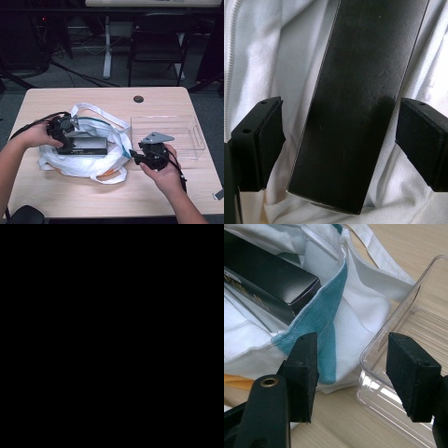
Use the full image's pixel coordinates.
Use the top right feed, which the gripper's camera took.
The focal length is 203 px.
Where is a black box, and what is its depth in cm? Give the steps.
Position in the image: (362, 93)
Endpoints: (315, 86), (393, 109)
Apparent size = sqrt((393 - 315)**2 + (109 - 86)**2) = 81 px
Actual size ~ 4.7 cm
Depth = focal length * actual size / apparent size = 203 * 4.7 / 81 = 11.8 cm
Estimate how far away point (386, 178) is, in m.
0.15
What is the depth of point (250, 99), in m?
0.14
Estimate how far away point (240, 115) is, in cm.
13.8
